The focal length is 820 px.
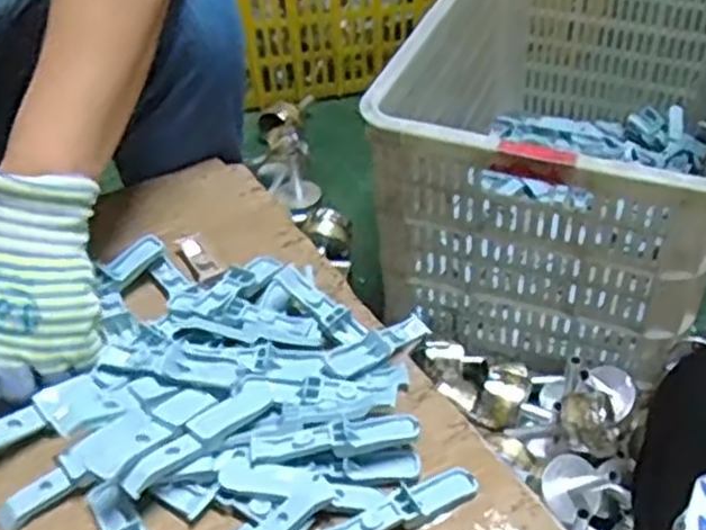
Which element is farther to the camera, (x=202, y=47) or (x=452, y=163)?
(x=452, y=163)

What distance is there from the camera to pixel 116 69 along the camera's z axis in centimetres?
58.0

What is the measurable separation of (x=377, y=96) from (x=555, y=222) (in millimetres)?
209

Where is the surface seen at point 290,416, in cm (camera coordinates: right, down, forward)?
(-3.8, 9.4, 50.6)

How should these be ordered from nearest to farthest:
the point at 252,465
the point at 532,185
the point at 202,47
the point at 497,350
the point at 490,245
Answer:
1. the point at 252,465
2. the point at 202,47
3. the point at 532,185
4. the point at 490,245
5. the point at 497,350

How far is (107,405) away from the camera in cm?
51.5

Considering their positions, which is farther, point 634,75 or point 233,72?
point 634,75

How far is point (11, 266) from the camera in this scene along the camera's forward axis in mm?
539

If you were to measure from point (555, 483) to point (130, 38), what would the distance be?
49.8 cm

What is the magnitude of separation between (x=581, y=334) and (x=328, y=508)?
1.560 ft

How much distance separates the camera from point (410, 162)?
2.609 ft

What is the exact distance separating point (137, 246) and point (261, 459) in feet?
0.720

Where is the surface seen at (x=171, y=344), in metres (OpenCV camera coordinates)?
(-0.115, 0.053, 0.546)

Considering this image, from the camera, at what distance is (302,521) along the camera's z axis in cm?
45.6

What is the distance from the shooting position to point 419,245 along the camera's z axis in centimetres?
86.6

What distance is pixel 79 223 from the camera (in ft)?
1.833

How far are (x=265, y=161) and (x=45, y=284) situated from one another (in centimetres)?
69.4

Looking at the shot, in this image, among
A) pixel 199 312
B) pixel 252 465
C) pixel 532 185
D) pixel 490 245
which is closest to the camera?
pixel 252 465

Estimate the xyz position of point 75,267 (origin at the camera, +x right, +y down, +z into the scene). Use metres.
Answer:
(-0.174, 0.003, 0.554)

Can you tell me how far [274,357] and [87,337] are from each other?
0.383 ft

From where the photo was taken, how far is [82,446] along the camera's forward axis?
0.501 m

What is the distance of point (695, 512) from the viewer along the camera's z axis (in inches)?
12.84

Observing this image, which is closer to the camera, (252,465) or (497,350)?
(252,465)
